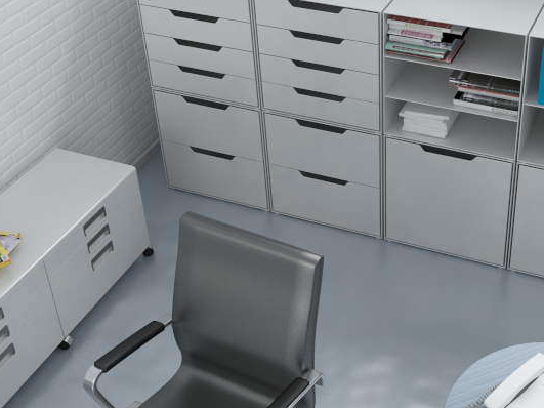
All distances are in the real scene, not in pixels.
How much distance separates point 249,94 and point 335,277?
2.90 feet

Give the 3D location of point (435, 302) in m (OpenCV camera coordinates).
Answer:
(0.69, 0.42, 3.81)

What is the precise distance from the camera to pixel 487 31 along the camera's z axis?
369cm

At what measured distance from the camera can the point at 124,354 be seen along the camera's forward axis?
2.81 meters

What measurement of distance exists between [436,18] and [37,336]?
1.94 m

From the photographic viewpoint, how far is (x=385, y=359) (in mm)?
3590

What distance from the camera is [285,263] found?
269 cm

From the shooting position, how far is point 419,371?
3.53 metres

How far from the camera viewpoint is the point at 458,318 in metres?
3.73

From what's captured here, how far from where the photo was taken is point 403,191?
3.94 m

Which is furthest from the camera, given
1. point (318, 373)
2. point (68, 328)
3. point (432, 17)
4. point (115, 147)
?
point (115, 147)

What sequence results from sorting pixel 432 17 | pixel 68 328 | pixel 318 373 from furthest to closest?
1. pixel 68 328
2. pixel 432 17
3. pixel 318 373

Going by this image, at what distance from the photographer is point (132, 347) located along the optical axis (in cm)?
284

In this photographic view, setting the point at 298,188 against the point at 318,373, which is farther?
the point at 298,188

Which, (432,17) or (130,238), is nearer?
(432,17)

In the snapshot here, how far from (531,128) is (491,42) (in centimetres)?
41

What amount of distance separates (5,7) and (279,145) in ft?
4.19

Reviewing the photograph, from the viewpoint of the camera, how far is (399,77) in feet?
12.5

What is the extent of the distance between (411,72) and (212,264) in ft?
4.82

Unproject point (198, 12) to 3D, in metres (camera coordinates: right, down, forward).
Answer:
(-0.31, -0.82, 3.88)

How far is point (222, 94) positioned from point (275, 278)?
5.10 feet

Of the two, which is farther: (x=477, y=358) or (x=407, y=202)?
(x=407, y=202)

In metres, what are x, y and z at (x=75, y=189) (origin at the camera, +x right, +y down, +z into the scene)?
(-0.80, -0.07, 3.82)
